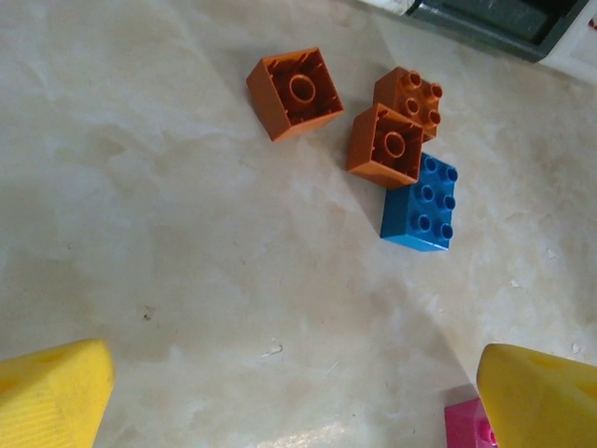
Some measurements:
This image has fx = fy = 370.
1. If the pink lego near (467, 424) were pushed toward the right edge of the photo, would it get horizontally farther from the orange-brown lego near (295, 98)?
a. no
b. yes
b. yes
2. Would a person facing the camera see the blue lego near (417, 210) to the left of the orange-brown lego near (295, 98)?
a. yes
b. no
a. yes
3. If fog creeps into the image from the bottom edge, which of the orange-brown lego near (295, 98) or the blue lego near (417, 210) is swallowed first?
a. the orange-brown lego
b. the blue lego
b. the blue lego
